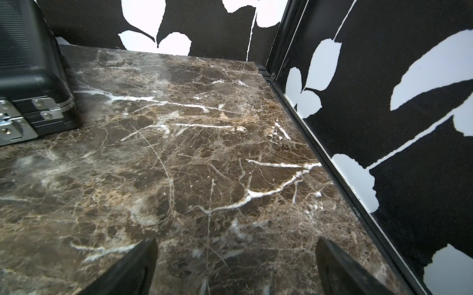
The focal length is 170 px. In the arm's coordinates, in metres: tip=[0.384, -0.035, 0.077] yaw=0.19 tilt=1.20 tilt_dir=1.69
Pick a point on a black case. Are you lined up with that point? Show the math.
Black case: pixel (38, 109)
Going straight down, the gripper lands at: (221, 266)
Gap right in the image ≈ -0.185 m
Gap up in the image ≈ 0.104 m
Image right, in the arm's axes = (cos(yaw), sin(yaw)) = (cos(0.19), sin(0.19)) = (0.982, 0.189)
Image up, in the arm's axes = (-sin(yaw), cos(yaw)) = (-0.189, 0.982)
Move = gap right × image right + gap up × image up = -0.185 × (0.982, 0.189) + 0.104 × (-0.189, 0.982) = (-0.201, 0.067) m
Goal = tip + move = (0.384, -0.035) + (-0.201, 0.067) = (0.183, 0.032) m
Length of the move = √((-0.201)² + 0.067²) = 0.212 m
Lined up (within 0.02 m)? 0.212 ≥ 0.02, so no
